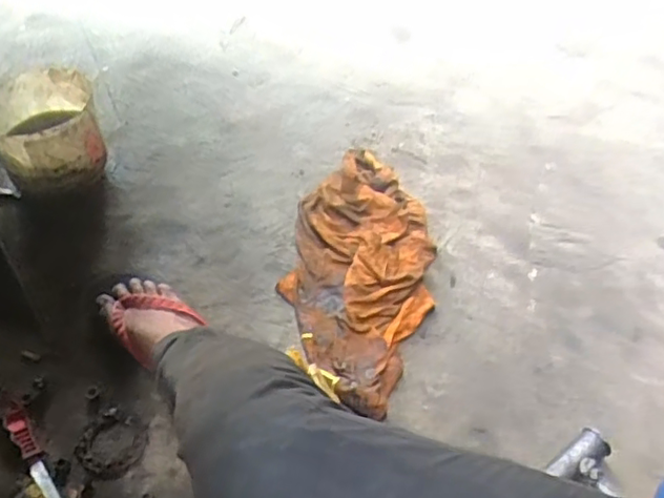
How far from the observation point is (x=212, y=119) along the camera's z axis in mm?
1127

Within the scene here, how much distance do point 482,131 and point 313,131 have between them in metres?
0.284

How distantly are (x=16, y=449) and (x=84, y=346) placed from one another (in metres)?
0.142

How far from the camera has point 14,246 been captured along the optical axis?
3.026 ft

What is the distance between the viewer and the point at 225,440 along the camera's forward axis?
1.244ft

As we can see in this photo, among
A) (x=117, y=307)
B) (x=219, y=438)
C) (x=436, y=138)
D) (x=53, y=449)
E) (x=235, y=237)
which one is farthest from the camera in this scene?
(x=436, y=138)

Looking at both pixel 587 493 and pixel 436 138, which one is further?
pixel 436 138

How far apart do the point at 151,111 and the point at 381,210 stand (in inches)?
18.23

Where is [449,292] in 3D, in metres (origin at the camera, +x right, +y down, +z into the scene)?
(0.166, 0.062, 0.946)

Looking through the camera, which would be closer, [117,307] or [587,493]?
[587,493]

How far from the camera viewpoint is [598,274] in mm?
989

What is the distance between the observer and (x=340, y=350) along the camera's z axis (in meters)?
0.846

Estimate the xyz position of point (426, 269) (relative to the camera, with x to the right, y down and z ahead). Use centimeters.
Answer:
(13.5, 3.0, 95.3)

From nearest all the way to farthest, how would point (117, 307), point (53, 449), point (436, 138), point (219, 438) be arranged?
point (219, 438)
point (53, 449)
point (117, 307)
point (436, 138)

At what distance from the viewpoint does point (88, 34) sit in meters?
1.184

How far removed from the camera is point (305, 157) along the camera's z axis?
1072 millimetres

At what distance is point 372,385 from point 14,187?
2.061 ft

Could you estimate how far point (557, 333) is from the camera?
0.915m

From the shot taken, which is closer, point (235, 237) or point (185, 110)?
point (235, 237)

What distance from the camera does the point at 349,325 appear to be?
33.73 inches

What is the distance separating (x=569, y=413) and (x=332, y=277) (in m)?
0.349

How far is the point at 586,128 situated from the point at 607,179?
12.0 cm

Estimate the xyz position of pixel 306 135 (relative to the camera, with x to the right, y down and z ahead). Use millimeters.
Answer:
(-44, -192, 1102)
